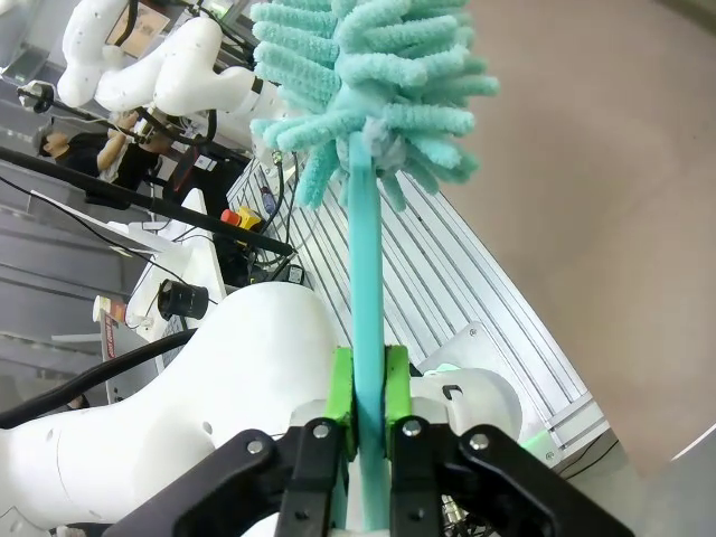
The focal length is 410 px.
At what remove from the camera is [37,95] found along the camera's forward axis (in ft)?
2.94

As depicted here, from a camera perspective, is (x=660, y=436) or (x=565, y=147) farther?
(x=565, y=147)

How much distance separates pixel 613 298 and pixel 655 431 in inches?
5.37

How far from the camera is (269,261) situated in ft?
3.14

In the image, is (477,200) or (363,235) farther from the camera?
(477,200)

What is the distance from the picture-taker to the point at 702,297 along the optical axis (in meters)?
0.28

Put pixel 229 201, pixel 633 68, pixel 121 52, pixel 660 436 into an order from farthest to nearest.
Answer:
pixel 229 201, pixel 121 52, pixel 633 68, pixel 660 436

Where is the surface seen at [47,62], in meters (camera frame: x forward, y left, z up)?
(3.996, 4.501, 3.117)

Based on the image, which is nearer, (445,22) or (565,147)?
(445,22)

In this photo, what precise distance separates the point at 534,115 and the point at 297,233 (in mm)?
602

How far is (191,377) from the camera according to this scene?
0.26 meters

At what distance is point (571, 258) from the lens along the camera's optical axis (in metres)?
0.38

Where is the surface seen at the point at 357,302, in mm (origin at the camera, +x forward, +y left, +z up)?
(117, 0, -8)

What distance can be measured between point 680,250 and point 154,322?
48.18 inches

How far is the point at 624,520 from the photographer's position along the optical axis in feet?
2.80

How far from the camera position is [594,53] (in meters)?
0.39

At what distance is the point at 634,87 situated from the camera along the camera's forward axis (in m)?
0.35

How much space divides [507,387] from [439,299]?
0.18 metres

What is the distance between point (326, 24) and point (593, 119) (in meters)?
0.40

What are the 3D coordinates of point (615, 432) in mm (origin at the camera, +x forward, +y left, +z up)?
(305, -242, -146)

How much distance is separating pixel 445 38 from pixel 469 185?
39.5 centimetres

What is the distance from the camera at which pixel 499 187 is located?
0.45m

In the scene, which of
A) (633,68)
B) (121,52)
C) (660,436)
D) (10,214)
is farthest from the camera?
(10,214)
